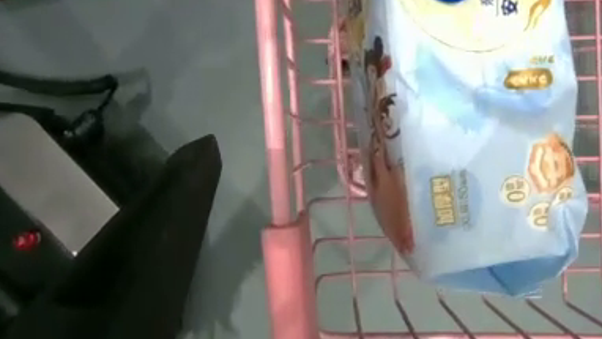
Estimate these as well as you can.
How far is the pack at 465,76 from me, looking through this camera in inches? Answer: 7.2 inches or so.
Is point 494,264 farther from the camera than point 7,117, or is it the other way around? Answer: It would be point 7,117.
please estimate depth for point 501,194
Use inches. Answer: Roughly 7.2 inches from the viewpoint.
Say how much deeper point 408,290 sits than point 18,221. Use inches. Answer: Looks like 5.2 inches.
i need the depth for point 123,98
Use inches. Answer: Somewhere near 37.1 inches.
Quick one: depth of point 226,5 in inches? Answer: Somewhere near 35.3 inches.
